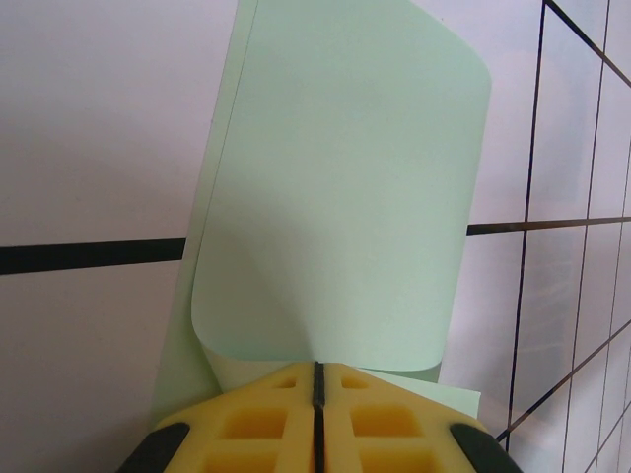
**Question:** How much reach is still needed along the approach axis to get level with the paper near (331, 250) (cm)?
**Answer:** 1.7 cm

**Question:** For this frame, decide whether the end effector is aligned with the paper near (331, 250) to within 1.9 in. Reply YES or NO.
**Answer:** YES

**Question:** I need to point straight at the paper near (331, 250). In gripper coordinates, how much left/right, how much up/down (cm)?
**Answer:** right 0.3 cm, up 2.6 cm

